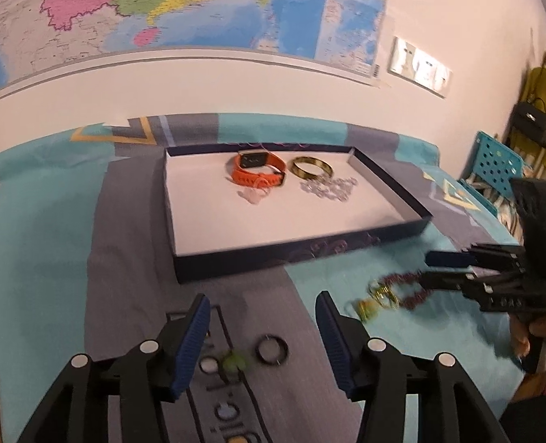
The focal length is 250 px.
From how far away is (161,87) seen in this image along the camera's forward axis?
1.028ft

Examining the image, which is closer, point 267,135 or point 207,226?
point 207,226

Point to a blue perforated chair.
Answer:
(497,168)

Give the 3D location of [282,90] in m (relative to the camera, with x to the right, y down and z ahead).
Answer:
(0.018, -0.226, 0.389)

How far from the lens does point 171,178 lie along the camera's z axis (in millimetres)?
279

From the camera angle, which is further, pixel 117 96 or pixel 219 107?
pixel 219 107

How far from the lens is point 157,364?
0.212ft

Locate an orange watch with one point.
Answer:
(259, 168)

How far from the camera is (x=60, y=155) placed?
0.906ft

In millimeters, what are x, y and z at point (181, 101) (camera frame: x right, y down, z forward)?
(-141, -190, 340)

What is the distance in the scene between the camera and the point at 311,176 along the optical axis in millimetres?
325

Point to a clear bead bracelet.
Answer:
[328,188]

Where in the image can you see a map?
[137, 22]

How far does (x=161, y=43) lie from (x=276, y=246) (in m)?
0.334

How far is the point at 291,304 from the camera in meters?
0.183

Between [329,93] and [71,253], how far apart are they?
46.8cm

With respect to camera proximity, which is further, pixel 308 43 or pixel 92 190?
pixel 308 43

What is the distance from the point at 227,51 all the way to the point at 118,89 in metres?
0.176

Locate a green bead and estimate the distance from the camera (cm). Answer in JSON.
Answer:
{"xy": [235, 362], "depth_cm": 13.5}

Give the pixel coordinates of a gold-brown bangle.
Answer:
[311, 167]

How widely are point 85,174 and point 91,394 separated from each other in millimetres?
329

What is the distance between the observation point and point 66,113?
26.3 centimetres

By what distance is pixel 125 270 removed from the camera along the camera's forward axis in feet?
0.569
